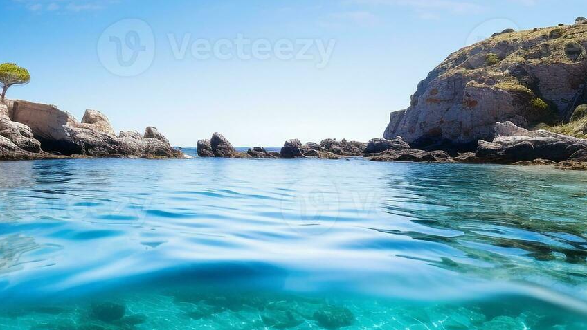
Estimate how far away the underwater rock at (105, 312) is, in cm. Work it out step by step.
Opposite edges: (89, 312), (125, 312)
True size: about 34.2 cm
Apparent size = 125 - 89 = 36 px
Focal length: about 470 px
Distance = focal length * true size / apparent size = 470 * 34.2 / 36 = 446.5 cm
